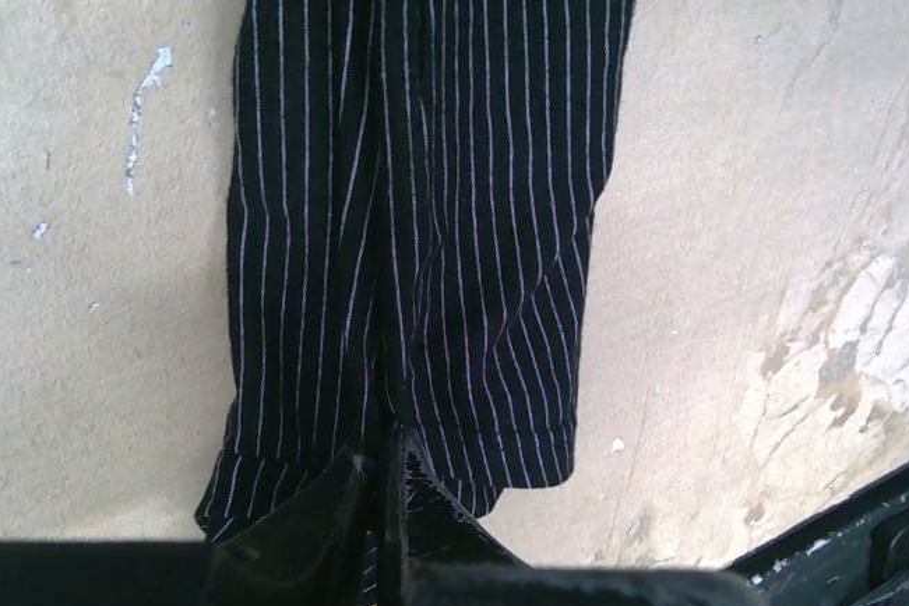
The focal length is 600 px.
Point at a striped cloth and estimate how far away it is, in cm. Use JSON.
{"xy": [426, 108], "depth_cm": 13.8}
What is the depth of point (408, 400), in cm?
15.4
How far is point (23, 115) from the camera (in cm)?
11.5
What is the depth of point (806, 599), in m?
0.318
